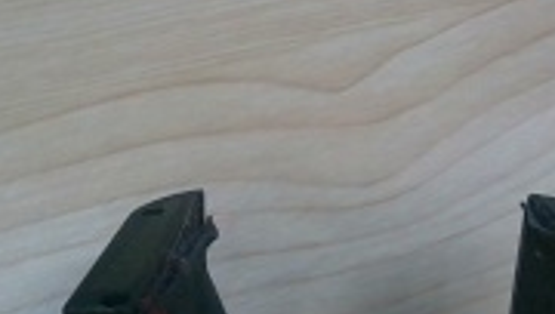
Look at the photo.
Guess how far pixel (337,136) is from the lens.
(A) 14.1 cm
(B) 7.1 cm
(C) 10.0 cm
(D) 5.1 cm
A
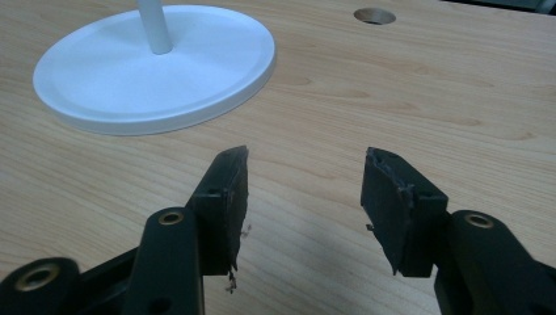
Guess how far pixel (283,83) is from the lens.
(A) 39.0 cm
(B) 62.3 cm
(C) 24.4 cm
C
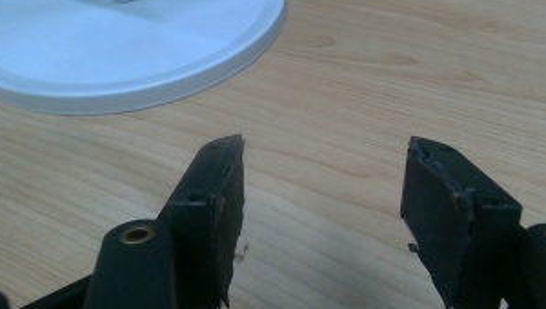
Guess how far pixel (532,15) is from the lens.
(A) 26.2 cm
(B) 16.9 cm
A
